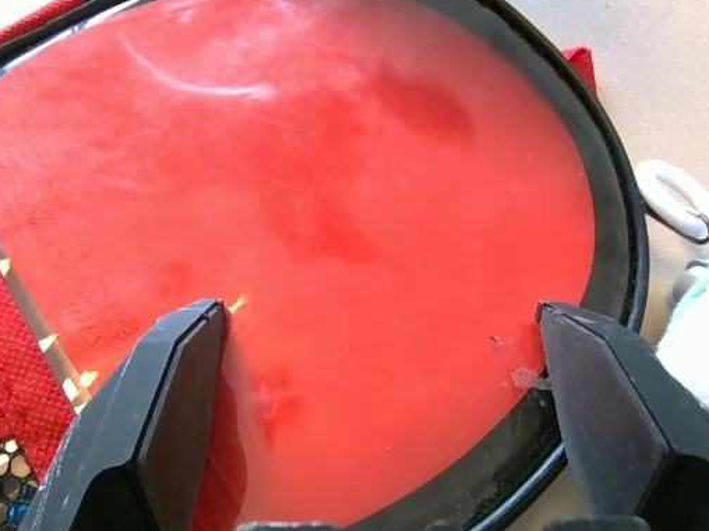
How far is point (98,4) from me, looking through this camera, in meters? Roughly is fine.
0.15 meters.
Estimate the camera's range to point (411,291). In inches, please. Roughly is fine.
5 inches.
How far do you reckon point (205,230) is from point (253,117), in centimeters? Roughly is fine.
3 centimeters.
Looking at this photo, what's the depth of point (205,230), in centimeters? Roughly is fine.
13 centimeters.
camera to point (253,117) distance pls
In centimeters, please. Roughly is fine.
14 centimeters.
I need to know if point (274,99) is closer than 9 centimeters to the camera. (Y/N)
N.
